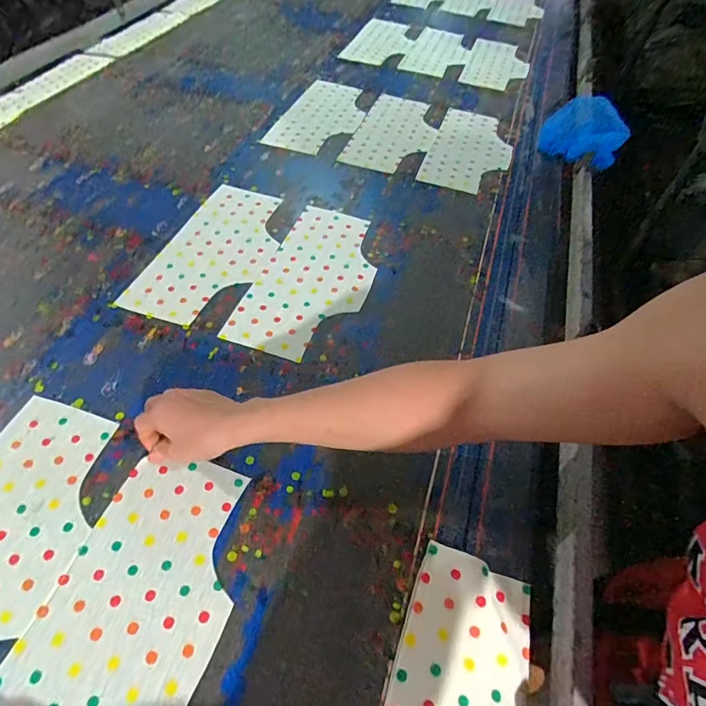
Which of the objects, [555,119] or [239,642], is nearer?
[239,642]

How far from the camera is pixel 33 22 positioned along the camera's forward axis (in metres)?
1.699

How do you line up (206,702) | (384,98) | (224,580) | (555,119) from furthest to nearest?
1. (384,98)
2. (555,119)
3. (224,580)
4. (206,702)

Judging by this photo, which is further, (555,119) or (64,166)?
(555,119)

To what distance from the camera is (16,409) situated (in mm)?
547

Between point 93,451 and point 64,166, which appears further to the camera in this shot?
point 64,166

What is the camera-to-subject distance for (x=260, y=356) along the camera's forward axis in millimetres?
608

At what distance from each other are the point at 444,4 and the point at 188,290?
4.857 ft

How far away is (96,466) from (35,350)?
0.679 ft

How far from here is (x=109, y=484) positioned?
494mm

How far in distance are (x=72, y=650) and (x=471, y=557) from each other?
1.237 ft

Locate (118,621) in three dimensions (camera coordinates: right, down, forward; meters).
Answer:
(-0.216, 0.248, 0.419)

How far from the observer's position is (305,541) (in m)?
0.471

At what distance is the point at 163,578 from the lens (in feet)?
1.452

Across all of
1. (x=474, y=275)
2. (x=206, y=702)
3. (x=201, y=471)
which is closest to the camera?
(x=206, y=702)

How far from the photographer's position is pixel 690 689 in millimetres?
285

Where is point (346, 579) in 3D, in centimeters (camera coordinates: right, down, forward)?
(-0.7, 22.7, 45.4)

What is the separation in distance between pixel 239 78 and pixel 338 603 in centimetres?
115.5

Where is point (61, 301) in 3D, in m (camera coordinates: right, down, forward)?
(-0.425, -0.075, 0.661)

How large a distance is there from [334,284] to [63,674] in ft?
1.751

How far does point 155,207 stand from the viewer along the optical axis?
0.779 meters

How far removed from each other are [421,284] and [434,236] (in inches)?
5.19

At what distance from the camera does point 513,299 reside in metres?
0.712
